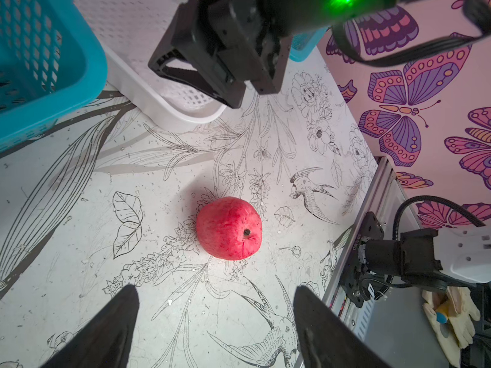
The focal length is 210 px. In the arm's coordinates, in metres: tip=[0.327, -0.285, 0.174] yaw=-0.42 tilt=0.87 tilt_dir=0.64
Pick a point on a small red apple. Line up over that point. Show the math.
Small red apple: at (228, 220)
Spot straight below the gripper: (145, 262)
Offset right in the image: about 0.068 m
Offset up in the image: about 0.041 m
Image right, in the arm's axes = (cos(yaw), sin(yaw)) = (cos(-0.42), sin(-0.42)) = (0.913, -0.408)
Image up, in the arm's axes = (-sin(yaw), cos(yaw)) = (0.408, 0.913)
Move = offset right * image right + offset up * image up = 0.068 * (0.913, -0.408) + 0.041 * (0.408, 0.913) = (0.079, 0.010) m
Target = tip + move = (0.327, -0.285) + (0.079, 0.010) = (0.406, -0.275) m
Distance to move = sqrt(0.079^2 + 0.010^2) = 0.080 m
Lined up to begin with (within 0.02 m)? 0.080 >= 0.02, so no
